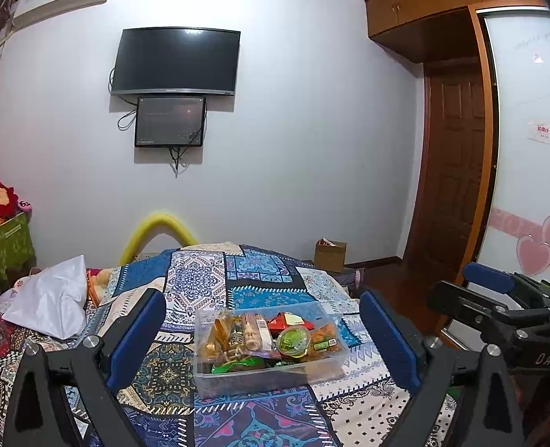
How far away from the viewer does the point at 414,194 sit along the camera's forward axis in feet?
6.633

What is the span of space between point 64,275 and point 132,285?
36.9 cm

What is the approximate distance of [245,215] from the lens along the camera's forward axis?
5.121ft

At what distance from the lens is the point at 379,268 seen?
217.2 centimetres

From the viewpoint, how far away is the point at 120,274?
0.681m

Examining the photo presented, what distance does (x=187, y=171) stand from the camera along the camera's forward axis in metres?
1.346

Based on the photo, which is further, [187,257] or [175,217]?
[175,217]

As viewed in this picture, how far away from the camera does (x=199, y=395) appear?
1.018ft

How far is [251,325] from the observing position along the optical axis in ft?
1.208

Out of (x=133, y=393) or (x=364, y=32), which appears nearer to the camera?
(x=133, y=393)

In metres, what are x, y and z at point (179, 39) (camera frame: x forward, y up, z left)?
(1.010, 1.052, 0.527)

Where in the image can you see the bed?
(259,440)

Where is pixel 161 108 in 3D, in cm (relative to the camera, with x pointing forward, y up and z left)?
(111.1, 62.7, 60.9)

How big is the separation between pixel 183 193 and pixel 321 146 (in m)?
0.963

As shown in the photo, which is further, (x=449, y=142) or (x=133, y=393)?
(x=449, y=142)

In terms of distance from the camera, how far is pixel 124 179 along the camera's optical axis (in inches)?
47.74

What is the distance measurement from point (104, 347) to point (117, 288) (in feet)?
2.366

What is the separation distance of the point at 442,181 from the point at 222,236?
6.063ft
